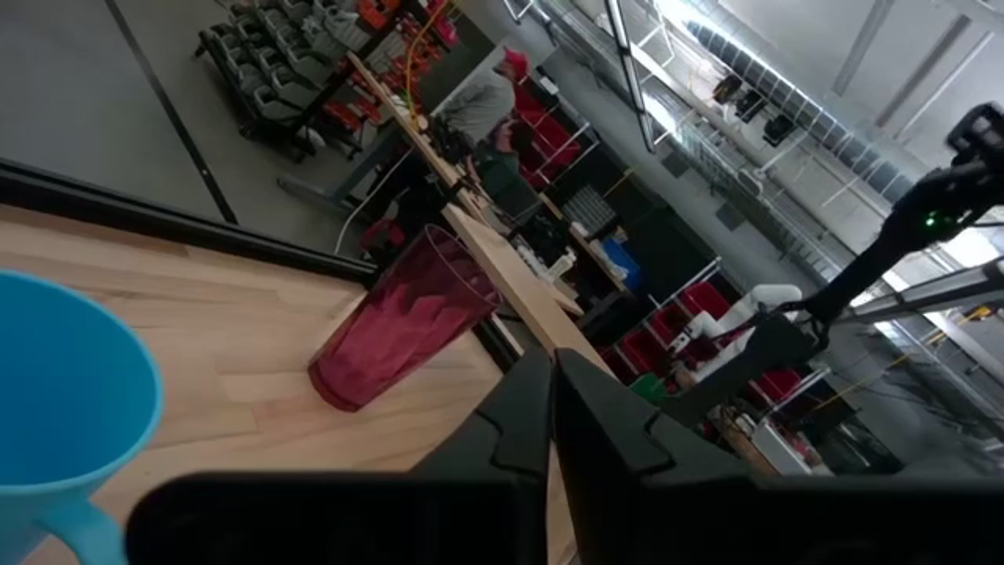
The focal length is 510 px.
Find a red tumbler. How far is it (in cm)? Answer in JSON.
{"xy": [433, 295], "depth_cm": 39.2}
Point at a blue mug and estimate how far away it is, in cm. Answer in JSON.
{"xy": [82, 394], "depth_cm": 19.7}
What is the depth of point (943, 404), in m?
3.949
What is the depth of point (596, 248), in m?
4.406
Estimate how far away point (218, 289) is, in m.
0.415
